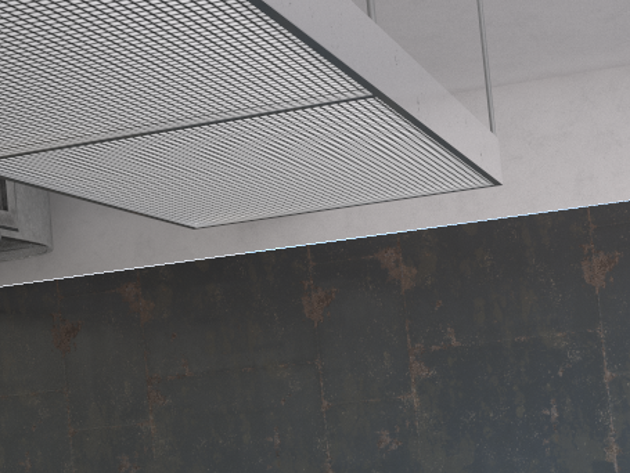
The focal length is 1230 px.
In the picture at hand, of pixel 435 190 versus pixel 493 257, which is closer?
pixel 435 190

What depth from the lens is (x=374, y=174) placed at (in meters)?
4.65

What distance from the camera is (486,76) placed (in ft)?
16.5

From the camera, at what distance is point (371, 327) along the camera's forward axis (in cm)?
770

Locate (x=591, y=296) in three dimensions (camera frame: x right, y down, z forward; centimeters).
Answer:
(166, 36, 725)

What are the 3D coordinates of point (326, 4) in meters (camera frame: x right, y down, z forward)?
(0.03, -0.55, 3.03)

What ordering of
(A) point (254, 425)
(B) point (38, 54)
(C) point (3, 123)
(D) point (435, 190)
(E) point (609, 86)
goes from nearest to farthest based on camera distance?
(B) point (38, 54), (C) point (3, 123), (D) point (435, 190), (E) point (609, 86), (A) point (254, 425)

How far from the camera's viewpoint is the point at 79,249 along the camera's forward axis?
27.8 ft

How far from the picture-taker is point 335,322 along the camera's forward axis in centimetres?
779

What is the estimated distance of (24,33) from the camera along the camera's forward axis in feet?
9.15

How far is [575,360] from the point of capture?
7.24 metres

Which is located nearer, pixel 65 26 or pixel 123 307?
pixel 65 26

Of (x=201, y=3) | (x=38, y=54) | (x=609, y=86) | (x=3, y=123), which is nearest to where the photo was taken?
(x=201, y=3)

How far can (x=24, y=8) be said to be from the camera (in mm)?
2637

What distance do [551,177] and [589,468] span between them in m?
1.77

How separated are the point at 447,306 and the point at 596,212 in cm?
107

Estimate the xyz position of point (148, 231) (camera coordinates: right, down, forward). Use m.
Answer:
(-1.09, -0.02, 8.30)

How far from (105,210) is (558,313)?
3122 mm

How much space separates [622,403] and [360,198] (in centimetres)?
282

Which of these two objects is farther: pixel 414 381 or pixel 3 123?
pixel 414 381

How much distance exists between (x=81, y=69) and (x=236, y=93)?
0.47m

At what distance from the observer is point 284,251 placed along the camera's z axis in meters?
7.96

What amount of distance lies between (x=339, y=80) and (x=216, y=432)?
499cm
